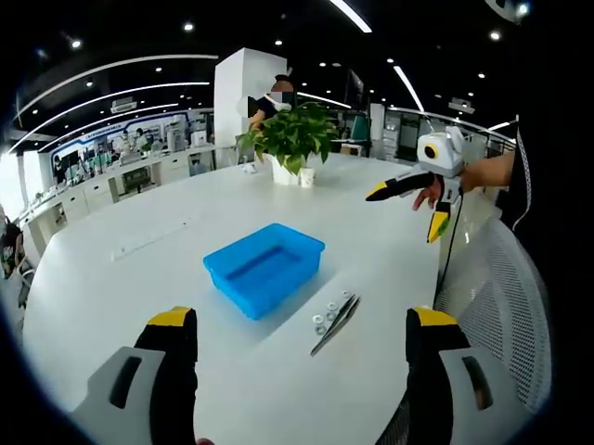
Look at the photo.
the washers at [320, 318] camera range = 25 cm
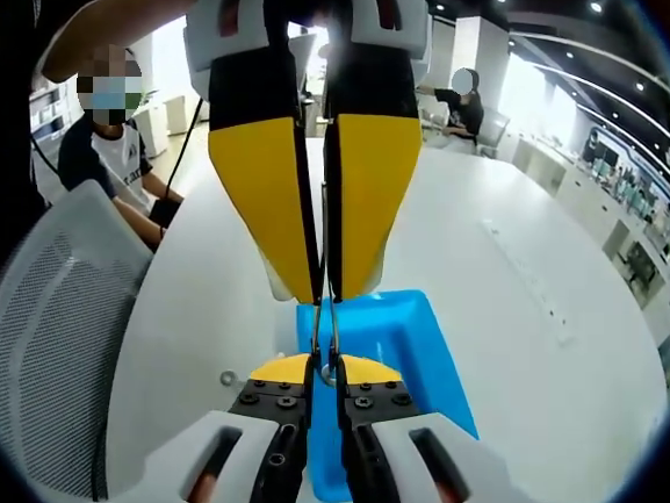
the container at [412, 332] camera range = 23 cm
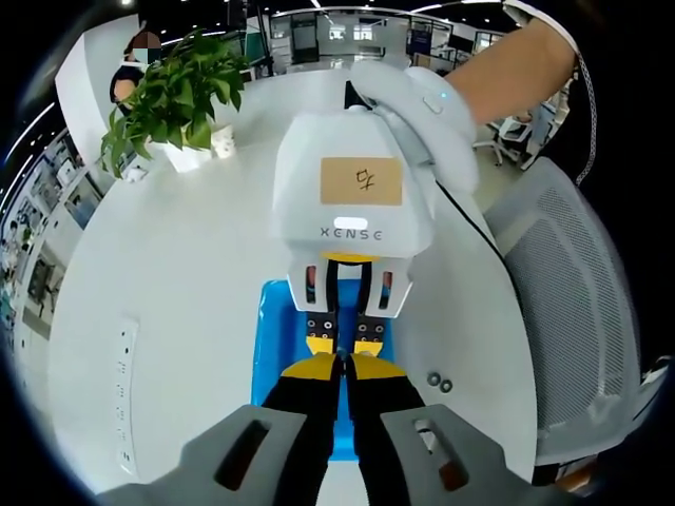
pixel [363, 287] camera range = 15 cm
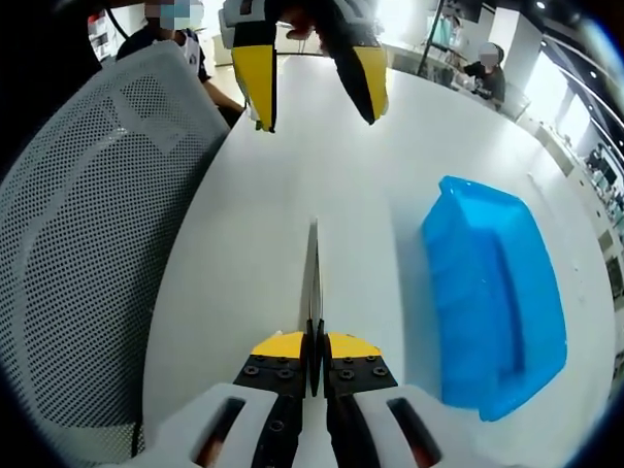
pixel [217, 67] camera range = 261 cm
